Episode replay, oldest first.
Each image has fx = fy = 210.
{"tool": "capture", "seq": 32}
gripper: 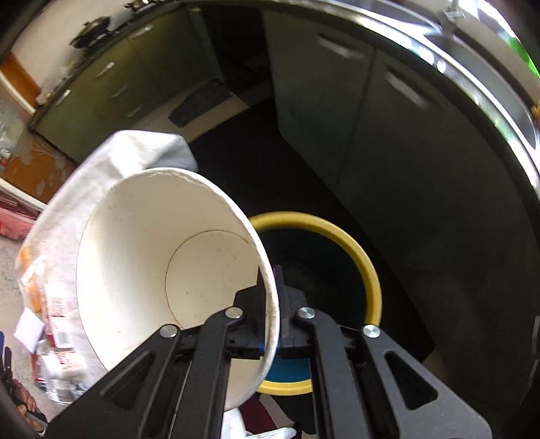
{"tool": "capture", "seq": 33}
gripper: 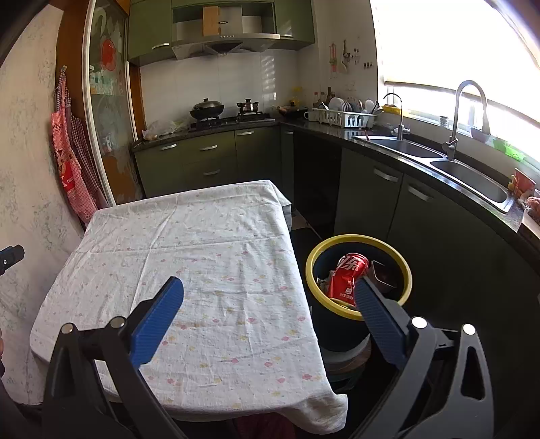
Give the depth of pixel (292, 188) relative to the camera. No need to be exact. 170 centimeters
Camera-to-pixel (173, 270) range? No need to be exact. 35 centimeters
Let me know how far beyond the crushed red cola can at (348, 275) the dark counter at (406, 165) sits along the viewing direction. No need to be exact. 22 centimeters
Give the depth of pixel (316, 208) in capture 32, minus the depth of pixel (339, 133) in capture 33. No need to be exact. -14 centimeters
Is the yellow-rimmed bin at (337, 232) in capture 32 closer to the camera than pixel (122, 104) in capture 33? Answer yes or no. yes
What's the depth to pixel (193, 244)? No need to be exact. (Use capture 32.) 16 centimeters
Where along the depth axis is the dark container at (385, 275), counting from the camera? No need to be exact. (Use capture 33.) 42 centimeters
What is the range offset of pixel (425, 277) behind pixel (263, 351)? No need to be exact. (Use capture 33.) 35 centimeters
